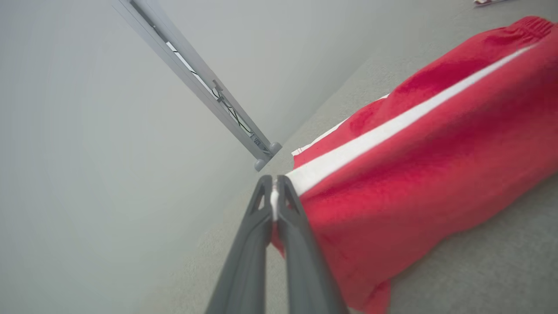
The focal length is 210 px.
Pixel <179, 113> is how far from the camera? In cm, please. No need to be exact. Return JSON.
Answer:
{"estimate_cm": 57}
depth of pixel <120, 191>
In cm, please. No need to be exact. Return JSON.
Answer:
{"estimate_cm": 56}
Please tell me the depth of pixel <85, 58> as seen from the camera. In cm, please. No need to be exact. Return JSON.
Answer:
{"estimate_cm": 45}
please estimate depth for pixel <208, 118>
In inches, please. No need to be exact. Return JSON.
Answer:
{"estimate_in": 24}
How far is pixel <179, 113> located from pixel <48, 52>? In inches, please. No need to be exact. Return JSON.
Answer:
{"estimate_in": 11}
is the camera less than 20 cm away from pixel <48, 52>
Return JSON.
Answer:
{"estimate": false}
